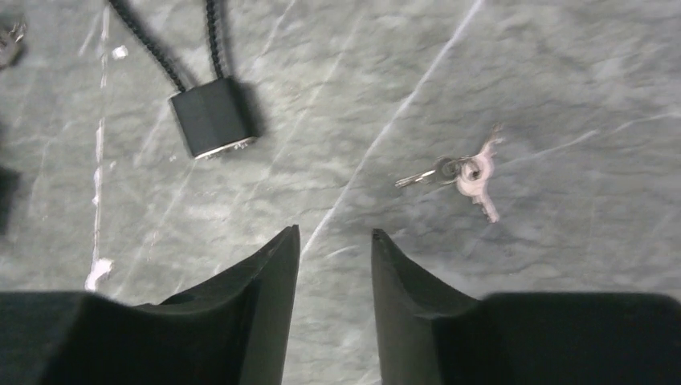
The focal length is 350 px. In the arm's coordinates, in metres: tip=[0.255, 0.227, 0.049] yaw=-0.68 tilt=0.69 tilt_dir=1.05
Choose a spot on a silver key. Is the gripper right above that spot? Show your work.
Silver key: at (479, 166)
Where the gripper would land: (346, 211)
Offset right in the image ≈ 0.067 m
Offset up in the image ≈ 0.025 m
Image right, in the arm's axes = (cos(yaw), sin(yaw)) = (cos(-0.68), sin(-0.68)) = (0.778, -0.629)
Image up, in the arm's axes = (-sin(yaw), cos(yaw)) = (0.629, 0.778)
Move = offset right × image right + offset up × image up = 0.067 × (0.778, -0.629) + 0.025 × (0.629, 0.778) = (0.068, -0.023) m
Target = tip + move = (0.255, 0.227) + (0.068, -0.023) = (0.323, 0.204) m
Distance to move = √(0.068² + (-0.023)²) = 0.072 m
Lined up (within 0.02 m)? 0.072 ≥ 0.02, so no
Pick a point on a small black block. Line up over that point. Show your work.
Small black block: at (211, 106)
Where the gripper would land: (346, 211)
Offset right in the image ≈ -0.062 m
Offset up in the image ≈ 0.055 m
Image right, in the arm's axes = (cos(yaw), sin(yaw)) = (cos(-0.68), sin(-0.68)) = (0.778, -0.629)
Image up, in the arm's axes = (-sin(yaw), cos(yaw)) = (0.629, 0.778)
Move = offset right × image right + offset up × image up = -0.062 × (0.778, -0.629) + 0.055 × (0.629, 0.778) = (-0.014, 0.082) m
Target = tip + move = (0.255, 0.227) + (-0.014, 0.082) = (0.241, 0.309) m
Distance to move = √((-0.014)² + 0.082²) = 0.083 m
Lined up before moving (within 0.02 m)? 0.083 ≥ 0.02, so no
